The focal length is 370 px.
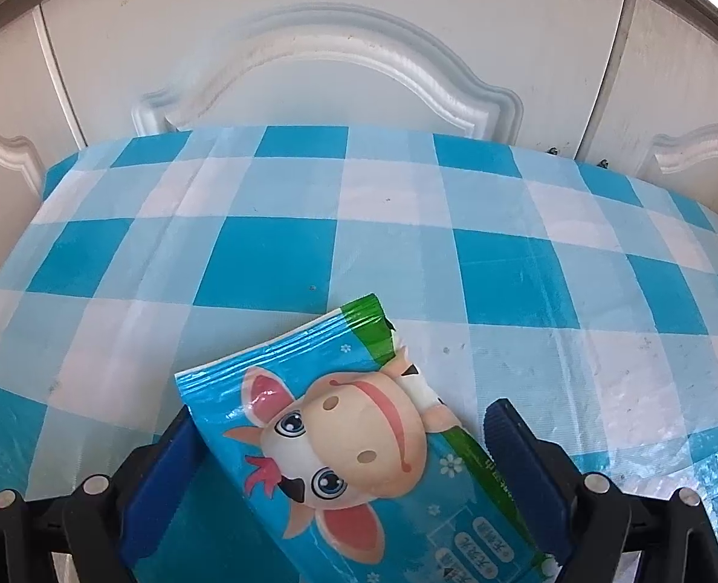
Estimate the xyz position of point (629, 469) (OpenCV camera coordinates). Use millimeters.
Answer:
(109, 69, 105)

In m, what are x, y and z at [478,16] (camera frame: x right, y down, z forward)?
(0.075, -0.170, 0.173)

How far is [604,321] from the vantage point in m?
0.15

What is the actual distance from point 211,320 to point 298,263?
45 mm

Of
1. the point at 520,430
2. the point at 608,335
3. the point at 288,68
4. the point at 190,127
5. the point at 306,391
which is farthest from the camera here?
the point at 190,127

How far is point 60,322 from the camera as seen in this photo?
0.13 metres

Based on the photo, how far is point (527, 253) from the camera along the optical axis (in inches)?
6.75

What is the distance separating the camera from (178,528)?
0.296 ft

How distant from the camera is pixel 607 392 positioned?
126 mm

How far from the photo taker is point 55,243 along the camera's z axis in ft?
0.54

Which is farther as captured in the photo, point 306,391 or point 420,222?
point 420,222

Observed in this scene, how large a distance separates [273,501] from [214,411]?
34mm

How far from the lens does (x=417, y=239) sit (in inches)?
6.76

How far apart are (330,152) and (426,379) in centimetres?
15.2

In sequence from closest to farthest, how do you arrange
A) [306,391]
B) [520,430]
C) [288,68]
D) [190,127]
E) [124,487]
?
1. [124,487]
2. [520,430]
3. [306,391]
4. [288,68]
5. [190,127]

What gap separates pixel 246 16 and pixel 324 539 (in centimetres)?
26.1

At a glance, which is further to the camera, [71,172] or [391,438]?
[71,172]

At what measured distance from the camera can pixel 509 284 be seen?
158 mm

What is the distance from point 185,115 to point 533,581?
0.32 meters

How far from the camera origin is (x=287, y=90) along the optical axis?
0.22 meters

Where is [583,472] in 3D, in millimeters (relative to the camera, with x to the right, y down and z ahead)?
(84, 65, 106)

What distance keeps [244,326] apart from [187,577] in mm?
96

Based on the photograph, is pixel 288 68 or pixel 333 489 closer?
pixel 333 489
